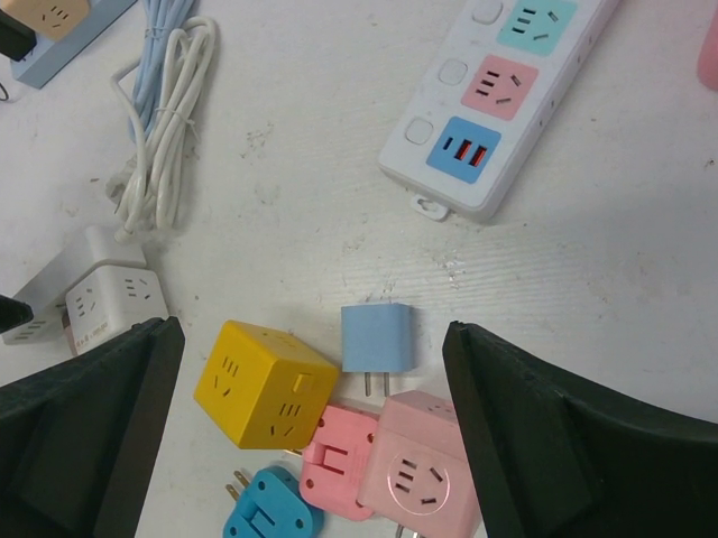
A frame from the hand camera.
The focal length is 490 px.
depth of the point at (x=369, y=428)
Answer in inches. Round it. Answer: It's 12 inches away.
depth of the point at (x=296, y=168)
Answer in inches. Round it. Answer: It's 15 inches away.
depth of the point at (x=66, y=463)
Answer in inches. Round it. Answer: It's 3 inches away.
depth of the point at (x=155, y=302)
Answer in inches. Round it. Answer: It's 15 inches away.
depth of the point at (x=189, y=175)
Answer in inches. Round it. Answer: It's 16 inches away.
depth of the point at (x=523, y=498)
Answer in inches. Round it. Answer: It's 4 inches away.
